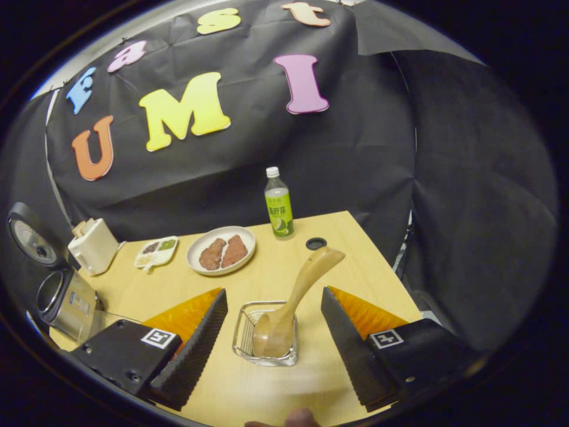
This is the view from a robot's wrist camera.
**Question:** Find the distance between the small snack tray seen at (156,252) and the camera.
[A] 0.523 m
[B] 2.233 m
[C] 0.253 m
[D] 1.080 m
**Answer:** [A] 0.523 m

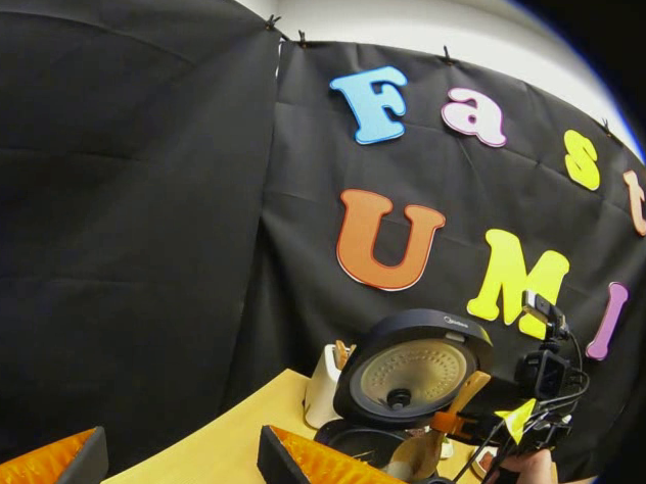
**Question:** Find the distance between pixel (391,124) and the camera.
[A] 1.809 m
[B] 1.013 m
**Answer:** [B] 1.013 m

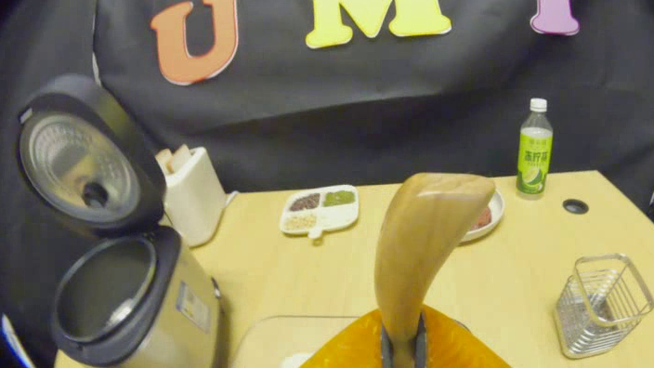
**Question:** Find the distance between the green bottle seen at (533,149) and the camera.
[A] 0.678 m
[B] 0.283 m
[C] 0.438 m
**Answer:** [C] 0.438 m

